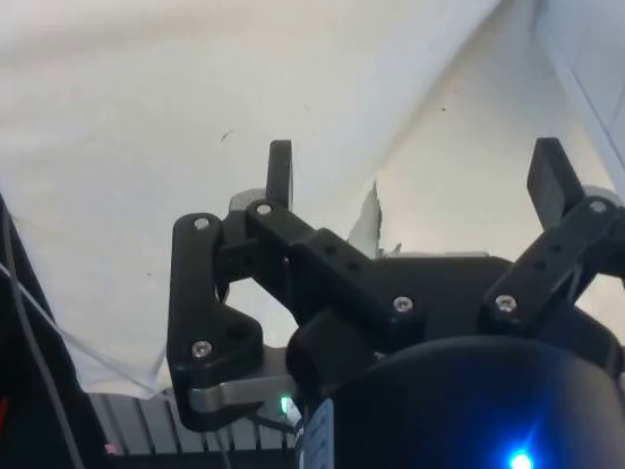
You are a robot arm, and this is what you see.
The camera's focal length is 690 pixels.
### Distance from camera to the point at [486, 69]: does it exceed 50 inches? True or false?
False

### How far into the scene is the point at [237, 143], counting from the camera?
Depth: 64.8 centimeters.

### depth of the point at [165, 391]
Maybe 91.7 centimeters.

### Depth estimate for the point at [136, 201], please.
Estimated at 69.6 centimeters.

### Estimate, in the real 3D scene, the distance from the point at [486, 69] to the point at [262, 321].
Looks like 38.6 centimeters.

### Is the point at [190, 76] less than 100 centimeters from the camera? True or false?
True

